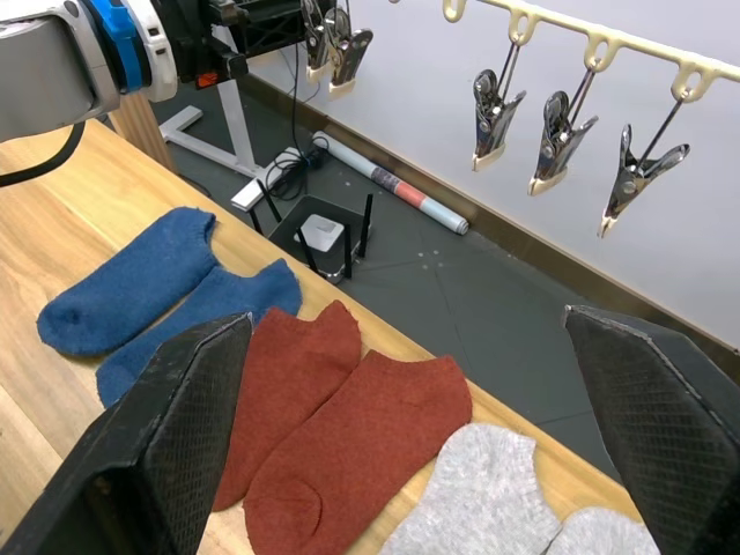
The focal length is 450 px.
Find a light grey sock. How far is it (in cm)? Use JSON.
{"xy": [481, 505], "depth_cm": 29.9}
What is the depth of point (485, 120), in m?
0.284
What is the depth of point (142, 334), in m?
0.373
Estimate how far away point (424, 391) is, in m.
0.356
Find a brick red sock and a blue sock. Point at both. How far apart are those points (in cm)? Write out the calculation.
Brick red sock: at (322, 486), depth ≈ 30.8 cm
Blue sock: at (132, 289), depth ≈ 39.7 cm
Difference in the image plane ≈ 22.2 cm
Depth difference = 39.7 - 30.8 = 8.9 cm
Distance = sqrt(difference in the image plane^2 + depth difference^2) = sqrt(22.2^2 + 8.9^2) = 23.9 cm
